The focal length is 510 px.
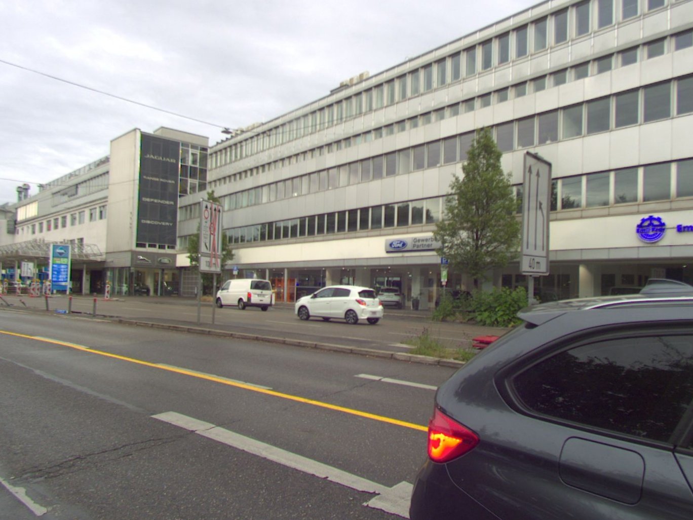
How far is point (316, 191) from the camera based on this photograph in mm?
41126

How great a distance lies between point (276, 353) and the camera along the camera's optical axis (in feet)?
33.1

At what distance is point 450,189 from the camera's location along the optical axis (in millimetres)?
30867

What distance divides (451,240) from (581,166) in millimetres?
7033

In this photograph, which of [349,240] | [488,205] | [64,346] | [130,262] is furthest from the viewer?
[130,262]

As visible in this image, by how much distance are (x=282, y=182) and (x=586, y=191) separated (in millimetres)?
26608

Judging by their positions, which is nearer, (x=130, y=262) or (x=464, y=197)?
(x=464, y=197)

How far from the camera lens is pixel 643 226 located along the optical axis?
22.7 metres

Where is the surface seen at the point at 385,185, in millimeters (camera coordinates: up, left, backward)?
(4941, -2631, -34948)

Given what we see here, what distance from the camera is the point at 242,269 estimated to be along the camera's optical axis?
161 feet

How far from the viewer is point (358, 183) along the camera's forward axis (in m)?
37.2

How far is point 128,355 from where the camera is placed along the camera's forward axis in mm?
9798

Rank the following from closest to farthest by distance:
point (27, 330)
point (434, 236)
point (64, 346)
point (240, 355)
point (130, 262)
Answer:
point (240, 355), point (64, 346), point (27, 330), point (434, 236), point (130, 262)

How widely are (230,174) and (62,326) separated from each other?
45762mm

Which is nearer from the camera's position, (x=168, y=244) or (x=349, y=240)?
(x=349, y=240)

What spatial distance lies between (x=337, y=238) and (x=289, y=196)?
13155mm

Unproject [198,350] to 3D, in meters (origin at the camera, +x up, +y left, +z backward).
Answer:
(-1.86, 3.13, -10.58)

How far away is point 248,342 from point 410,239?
21950 millimetres

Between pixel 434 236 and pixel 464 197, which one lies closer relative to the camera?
pixel 464 197

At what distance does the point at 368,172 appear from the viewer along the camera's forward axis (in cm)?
4036

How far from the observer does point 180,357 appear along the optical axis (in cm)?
959

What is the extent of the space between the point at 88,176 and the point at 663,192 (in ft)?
224

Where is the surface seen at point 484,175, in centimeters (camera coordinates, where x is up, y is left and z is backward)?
(401, -675, -2509)
